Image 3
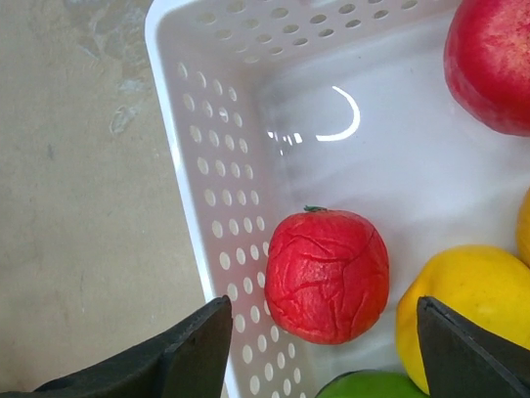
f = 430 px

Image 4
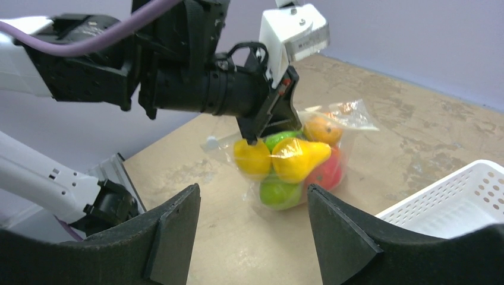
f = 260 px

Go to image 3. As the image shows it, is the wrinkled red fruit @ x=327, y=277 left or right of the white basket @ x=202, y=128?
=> right
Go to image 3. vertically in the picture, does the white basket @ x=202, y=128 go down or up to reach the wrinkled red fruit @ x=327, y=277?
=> down
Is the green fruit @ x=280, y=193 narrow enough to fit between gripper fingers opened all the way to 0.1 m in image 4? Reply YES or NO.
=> YES
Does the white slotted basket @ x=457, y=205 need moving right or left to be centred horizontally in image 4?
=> left
